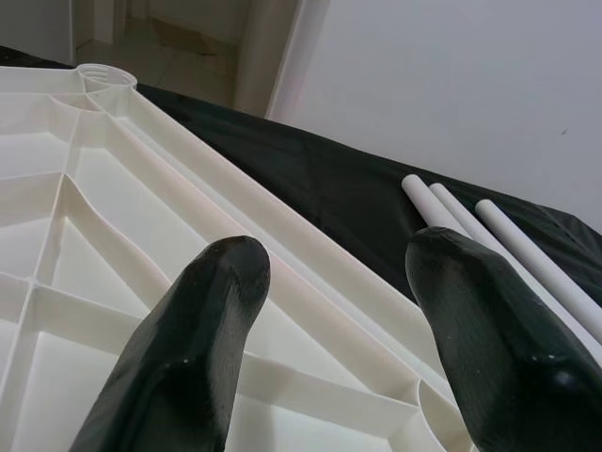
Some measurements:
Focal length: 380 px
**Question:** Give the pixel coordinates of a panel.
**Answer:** x=103, y=234

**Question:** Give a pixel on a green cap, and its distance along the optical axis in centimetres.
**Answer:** Not visible.

